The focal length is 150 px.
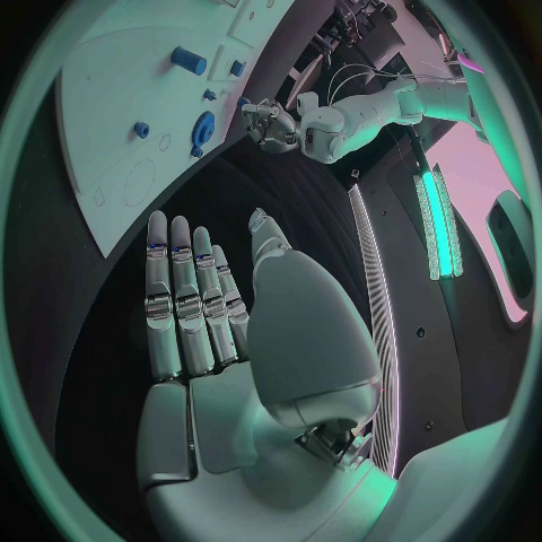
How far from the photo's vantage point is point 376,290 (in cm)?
127.1

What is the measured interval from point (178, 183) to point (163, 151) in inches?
5.25

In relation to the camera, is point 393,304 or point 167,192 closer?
point 167,192

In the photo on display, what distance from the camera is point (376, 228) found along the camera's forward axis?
1630 millimetres

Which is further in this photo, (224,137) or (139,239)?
(224,137)

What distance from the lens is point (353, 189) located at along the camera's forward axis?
249.6 centimetres

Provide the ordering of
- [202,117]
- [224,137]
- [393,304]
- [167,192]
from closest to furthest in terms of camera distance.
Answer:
[202,117] → [167,192] → [224,137] → [393,304]

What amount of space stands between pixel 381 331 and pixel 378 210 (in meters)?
1.39

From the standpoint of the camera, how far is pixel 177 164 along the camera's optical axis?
0.23m

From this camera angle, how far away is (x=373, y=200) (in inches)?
74.26

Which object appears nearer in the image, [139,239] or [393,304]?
[139,239]

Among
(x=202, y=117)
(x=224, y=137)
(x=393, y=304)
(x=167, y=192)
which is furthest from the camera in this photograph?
(x=393, y=304)

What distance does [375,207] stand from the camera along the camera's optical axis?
1787 mm

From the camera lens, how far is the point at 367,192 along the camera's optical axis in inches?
81.92

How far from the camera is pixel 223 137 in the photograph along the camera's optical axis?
0.35 meters

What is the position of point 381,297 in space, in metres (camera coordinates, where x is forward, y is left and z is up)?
(1.195, -1.080, -0.200)

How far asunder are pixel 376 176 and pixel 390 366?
7.826 feet

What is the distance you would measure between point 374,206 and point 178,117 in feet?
8.00

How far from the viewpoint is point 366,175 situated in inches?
90.12

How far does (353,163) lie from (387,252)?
5.929ft

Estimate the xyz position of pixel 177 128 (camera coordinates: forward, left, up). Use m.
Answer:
(0.172, 0.139, 0.179)

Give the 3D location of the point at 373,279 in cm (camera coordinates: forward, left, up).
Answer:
(136.5, -111.0, -7.0)

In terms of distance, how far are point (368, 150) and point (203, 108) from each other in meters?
3.17
